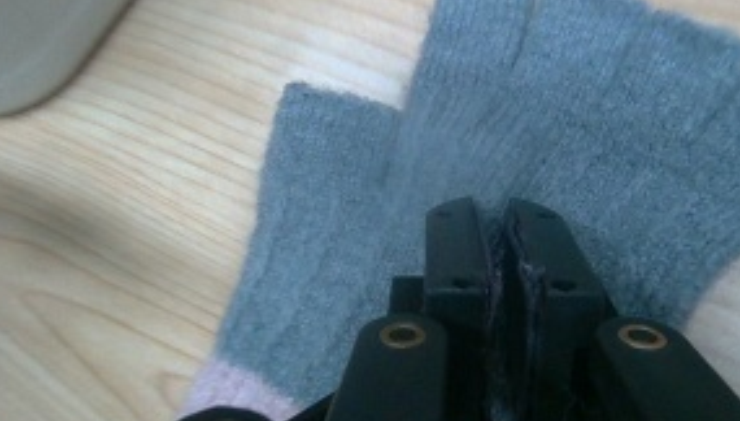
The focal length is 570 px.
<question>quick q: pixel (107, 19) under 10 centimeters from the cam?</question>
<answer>No</answer>
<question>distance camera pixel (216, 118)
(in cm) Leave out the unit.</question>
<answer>17.3</answer>
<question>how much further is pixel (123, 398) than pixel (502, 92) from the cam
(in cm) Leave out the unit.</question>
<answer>4.0</answer>
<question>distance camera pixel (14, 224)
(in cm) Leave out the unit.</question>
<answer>17.5</answer>
